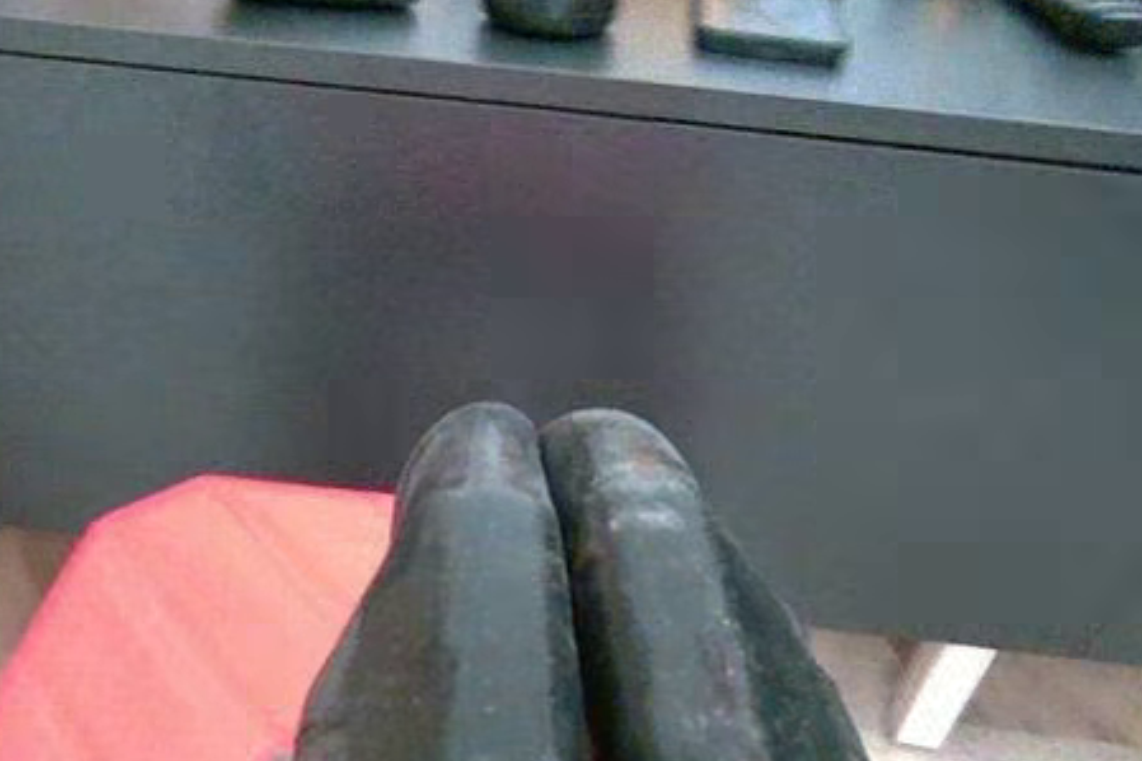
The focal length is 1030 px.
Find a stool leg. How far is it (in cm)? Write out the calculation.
Pixel: (944, 673)
Opposite edges: (905, 673), (965, 707)
Size in pixels = sqrt((965 - 905)**2 + (707 - 673)**2) = 69 px
Physical size ~ 5.6 cm
Distance = focal length * physical size / size in pixels = 1030 * 5.6 / 69 = 83.6 cm
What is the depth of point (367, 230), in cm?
52.5
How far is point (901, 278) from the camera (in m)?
0.509
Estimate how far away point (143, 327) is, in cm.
56.9
